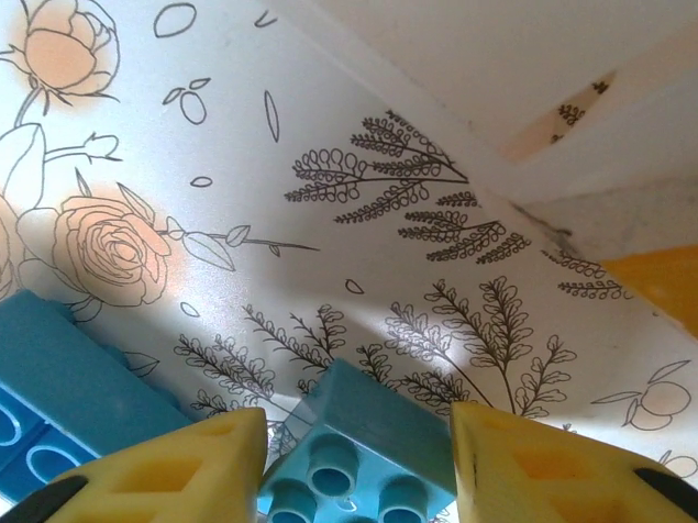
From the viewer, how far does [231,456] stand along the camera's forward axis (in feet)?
0.23

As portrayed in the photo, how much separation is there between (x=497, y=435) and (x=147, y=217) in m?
0.08

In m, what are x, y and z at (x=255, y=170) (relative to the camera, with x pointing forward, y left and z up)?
(0.080, 0.017, 0.017)

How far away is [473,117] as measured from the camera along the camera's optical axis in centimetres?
7.1

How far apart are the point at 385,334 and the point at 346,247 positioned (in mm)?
21

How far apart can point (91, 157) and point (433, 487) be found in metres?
0.09

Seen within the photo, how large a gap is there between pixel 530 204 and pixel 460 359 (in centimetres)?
3.6

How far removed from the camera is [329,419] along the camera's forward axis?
0.270 feet

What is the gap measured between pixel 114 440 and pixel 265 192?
0.06 meters

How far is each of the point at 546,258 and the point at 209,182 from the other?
0.07m

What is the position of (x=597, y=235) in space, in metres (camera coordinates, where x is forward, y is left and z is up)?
(0.076, -0.044, 0.005)

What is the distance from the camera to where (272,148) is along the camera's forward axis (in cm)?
7.8

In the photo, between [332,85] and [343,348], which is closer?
[332,85]

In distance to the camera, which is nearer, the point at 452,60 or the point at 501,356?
the point at 452,60

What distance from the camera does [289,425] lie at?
98 millimetres

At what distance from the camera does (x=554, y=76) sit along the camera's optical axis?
67 mm

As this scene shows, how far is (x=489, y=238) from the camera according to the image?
0.260ft

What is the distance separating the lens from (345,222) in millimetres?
82

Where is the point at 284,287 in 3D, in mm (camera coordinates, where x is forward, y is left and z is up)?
(89, 13, -5)

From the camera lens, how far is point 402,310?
88 mm
